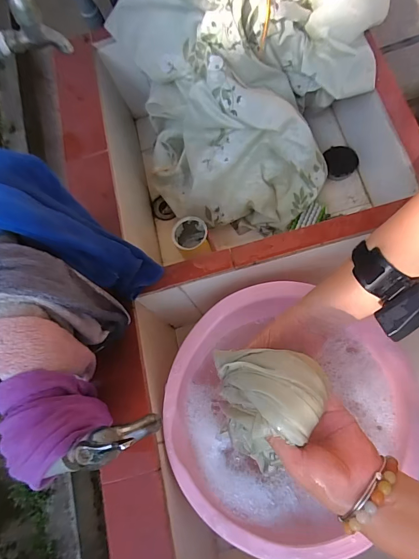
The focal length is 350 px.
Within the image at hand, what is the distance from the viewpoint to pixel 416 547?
0.753ft

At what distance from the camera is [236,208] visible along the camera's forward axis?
69.9 centimetres

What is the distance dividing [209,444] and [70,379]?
0.229m

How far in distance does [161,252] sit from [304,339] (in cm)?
44.4

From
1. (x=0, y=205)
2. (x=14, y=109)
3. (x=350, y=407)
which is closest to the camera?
(x=0, y=205)

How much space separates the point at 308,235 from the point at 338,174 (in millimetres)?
293

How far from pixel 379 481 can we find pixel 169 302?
41.5 cm

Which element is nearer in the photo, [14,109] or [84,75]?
[84,75]

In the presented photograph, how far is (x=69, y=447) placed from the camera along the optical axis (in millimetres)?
290

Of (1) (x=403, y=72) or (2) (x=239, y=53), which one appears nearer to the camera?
(2) (x=239, y=53)

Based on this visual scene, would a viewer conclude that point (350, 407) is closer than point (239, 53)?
Yes

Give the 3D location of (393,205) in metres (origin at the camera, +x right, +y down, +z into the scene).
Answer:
(0.277, -0.105, 0.512)

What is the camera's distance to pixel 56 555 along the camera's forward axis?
114.3cm

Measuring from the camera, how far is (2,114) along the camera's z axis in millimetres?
2048

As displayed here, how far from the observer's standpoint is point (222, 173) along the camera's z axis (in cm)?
68.3

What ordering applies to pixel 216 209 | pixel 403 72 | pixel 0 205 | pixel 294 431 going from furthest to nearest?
pixel 403 72, pixel 216 209, pixel 0 205, pixel 294 431

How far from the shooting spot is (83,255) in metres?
0.436

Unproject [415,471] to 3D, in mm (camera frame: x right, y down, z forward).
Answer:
(258, 241, 388)

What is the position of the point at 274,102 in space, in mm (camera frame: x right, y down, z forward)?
(113, -285, 611)

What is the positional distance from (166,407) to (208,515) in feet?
0.491

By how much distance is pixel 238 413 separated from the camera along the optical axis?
0.327 meters

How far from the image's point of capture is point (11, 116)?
2.065 m

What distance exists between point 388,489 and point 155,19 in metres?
0.777
